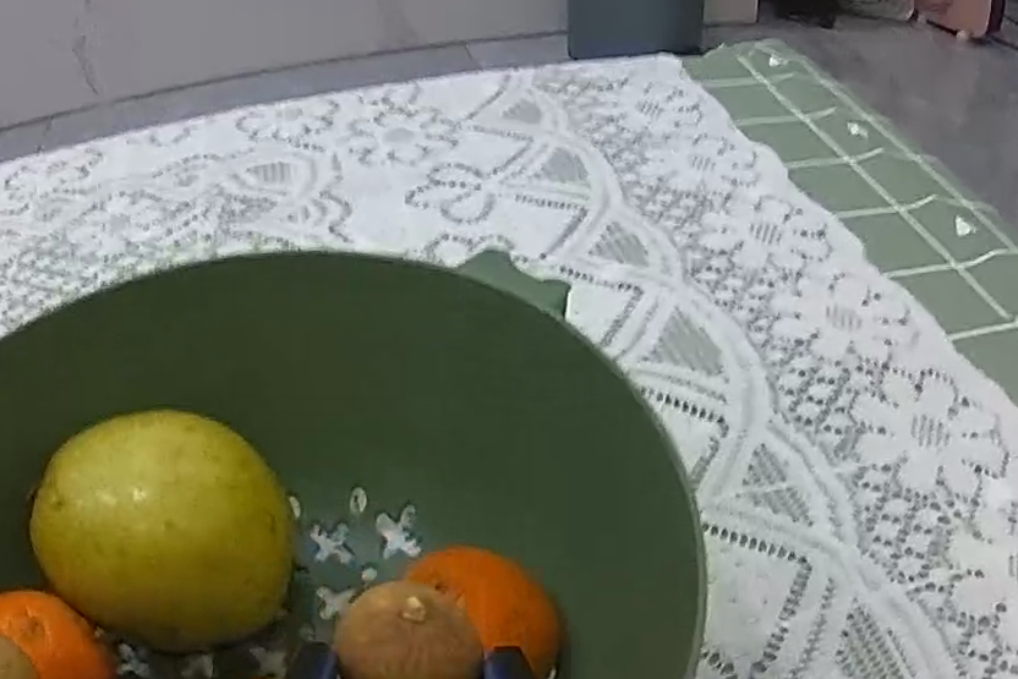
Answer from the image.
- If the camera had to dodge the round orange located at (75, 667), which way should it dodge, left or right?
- right
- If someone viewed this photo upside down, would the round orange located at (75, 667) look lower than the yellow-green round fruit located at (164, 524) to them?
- no
